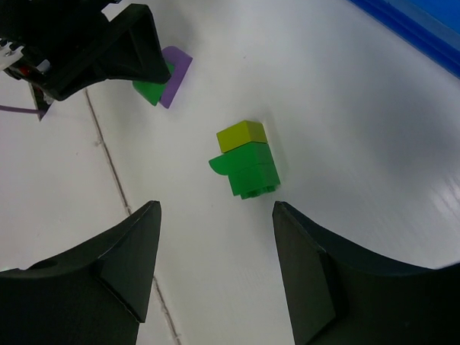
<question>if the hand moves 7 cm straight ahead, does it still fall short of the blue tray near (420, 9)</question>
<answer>yes</answer>
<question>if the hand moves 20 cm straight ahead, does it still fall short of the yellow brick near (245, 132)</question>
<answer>no</answer>
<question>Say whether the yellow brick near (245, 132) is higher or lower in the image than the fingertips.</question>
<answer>higher</answer>
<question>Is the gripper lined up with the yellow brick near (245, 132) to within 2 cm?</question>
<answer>no</answer>
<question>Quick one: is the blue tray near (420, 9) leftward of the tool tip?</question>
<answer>no</answer>
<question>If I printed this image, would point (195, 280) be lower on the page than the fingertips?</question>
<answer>yes</answer>
